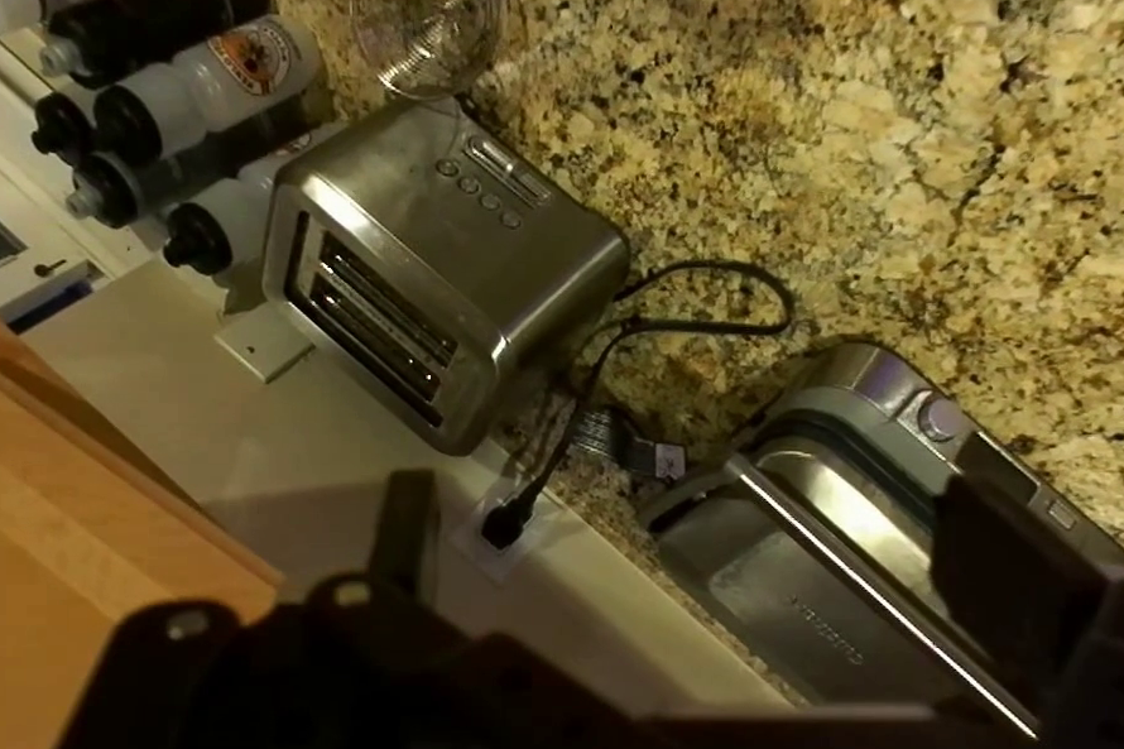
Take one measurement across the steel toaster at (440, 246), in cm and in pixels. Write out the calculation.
Actual span ≈ 24.1 cm
Opposite edges: (341, 363), (517, 157)
Span in the image = √((517 − 341)² + (363 − 157)²) = 271 px
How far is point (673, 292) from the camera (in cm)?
83.9
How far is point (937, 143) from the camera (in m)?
0.632
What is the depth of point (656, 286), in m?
0.846
